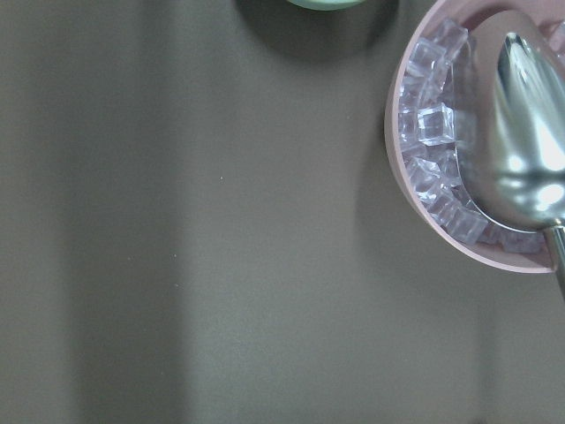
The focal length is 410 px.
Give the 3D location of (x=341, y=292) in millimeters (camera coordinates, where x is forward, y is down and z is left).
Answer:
(347, 70, -49)

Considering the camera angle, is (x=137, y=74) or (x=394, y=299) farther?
(x=394, y=299)

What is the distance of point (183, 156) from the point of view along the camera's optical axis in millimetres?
327

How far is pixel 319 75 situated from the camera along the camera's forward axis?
33.1 cm

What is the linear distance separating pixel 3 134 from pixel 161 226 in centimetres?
13.9

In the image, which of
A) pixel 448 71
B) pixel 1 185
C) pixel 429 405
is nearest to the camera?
pixel 448 71

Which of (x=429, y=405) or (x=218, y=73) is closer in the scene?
(x=218, y=73)

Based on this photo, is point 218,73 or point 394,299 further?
point 394,299

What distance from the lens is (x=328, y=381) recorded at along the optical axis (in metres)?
0.353

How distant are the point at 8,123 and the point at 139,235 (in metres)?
0.131

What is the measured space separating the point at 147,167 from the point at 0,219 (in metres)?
0.121

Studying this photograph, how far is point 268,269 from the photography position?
1.116ft

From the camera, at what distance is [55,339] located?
33.0 cm

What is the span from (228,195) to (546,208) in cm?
22.3

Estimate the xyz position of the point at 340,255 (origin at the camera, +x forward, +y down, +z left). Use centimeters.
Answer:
(34.4, 3.8, -4.8)

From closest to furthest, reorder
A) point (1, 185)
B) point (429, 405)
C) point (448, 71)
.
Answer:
point (448, 71) → point (1, 185) → point (429, 405)

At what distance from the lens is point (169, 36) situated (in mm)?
319

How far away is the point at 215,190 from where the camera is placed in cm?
33.1

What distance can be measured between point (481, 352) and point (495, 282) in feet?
0.212

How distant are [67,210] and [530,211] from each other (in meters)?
0.332

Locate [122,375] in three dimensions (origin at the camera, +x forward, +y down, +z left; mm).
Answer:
(337, 137, 133)

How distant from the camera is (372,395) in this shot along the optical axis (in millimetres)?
357

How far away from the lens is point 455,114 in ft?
0.929
